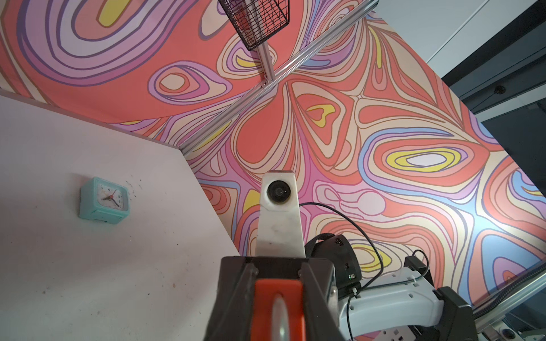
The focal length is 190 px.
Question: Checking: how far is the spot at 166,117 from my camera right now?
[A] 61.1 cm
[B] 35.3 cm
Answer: [A] 61.1 cm

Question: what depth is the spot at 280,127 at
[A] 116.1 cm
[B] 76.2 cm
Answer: [B] 76.2 cm

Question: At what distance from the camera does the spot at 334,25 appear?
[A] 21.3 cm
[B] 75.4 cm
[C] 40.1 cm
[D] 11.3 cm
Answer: [B] 75.4 cm

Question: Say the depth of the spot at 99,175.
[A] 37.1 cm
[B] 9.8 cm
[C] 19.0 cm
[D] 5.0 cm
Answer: [A] 37.1 cm

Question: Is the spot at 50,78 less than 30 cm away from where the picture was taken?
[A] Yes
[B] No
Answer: [B] No

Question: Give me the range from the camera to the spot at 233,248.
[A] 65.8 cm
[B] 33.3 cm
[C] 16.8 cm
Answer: [A] 65.8 cm

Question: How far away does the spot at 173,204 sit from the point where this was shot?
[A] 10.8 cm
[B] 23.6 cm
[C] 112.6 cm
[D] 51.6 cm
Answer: [D] 51.6 cm

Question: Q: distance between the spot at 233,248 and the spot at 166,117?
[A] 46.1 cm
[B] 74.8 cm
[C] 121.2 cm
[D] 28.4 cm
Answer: [A] 46.1 cm

